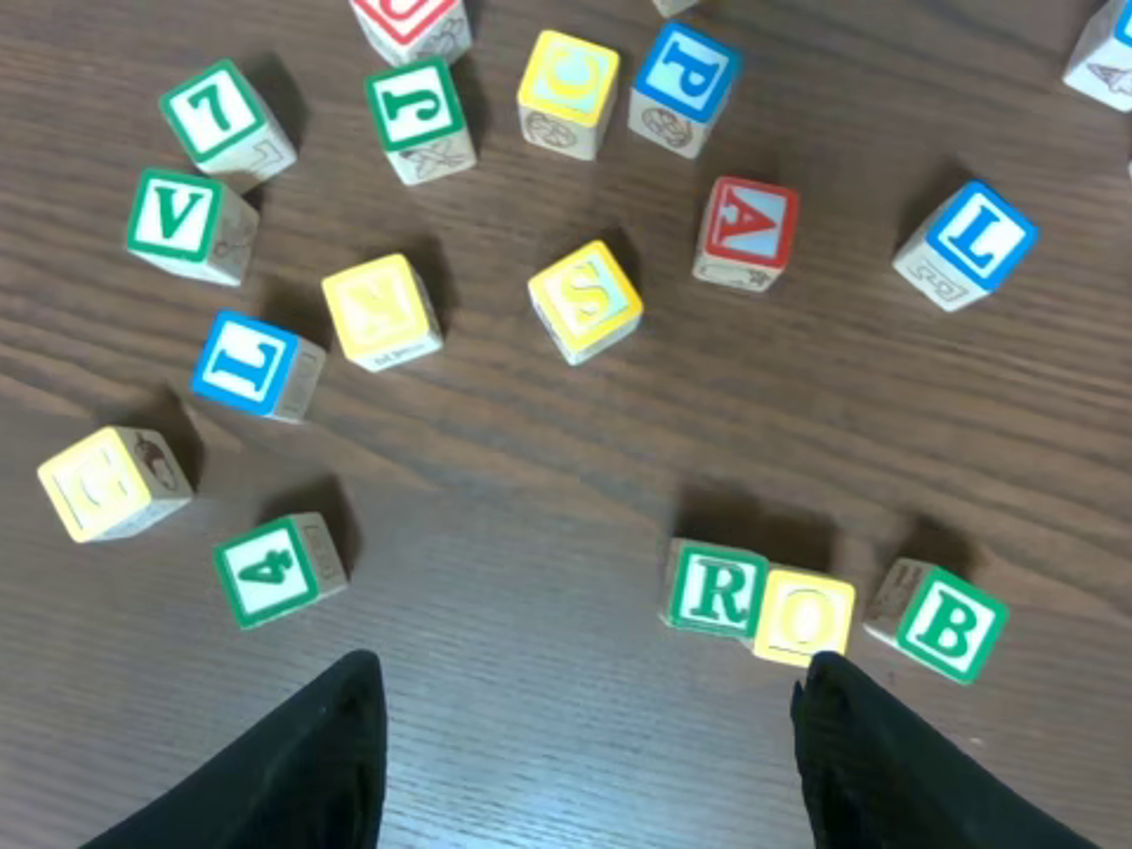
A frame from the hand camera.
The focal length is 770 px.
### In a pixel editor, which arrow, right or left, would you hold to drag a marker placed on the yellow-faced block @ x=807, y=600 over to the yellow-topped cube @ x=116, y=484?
left

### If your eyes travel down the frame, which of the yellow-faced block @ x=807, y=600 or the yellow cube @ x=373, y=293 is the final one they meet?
the yellow-faced block

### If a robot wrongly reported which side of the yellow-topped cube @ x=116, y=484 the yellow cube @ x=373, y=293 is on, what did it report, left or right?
left

